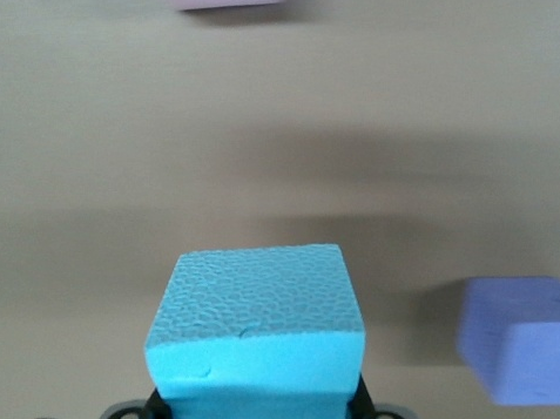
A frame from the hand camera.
Distance of the spot at (551, 62) from the lens? A rough figure will do. Don't use digits. Twenty-seven centimetres.
What's the depth to the spot at (244, 278)? A rough figure will do. Don't use digits. Fifteen centimetres.
Could you tell me how far apart the spot at (511, 336) and the spot at (534, 197) really are? A rough figure will do. Don't use digits. Ten centimetres.
The spot at (534, 197) is how far from the camera? A rough figure will do. Don't use digits. Twenty-nine centimetres.
Guess how far the spot at (28, 59) is from the lens. A rough figure will do. Don't use digits. Twenty-seven centimetres.
How far is the spot at (28, 59) to the spot at (551, 62)? A rough figure will do. Don't use digits. Thirty-one centimetres.
Let me know the depth of the spot at (318, 55). A rough figure will do. Don't use digits. Twenty-seven centimetres.
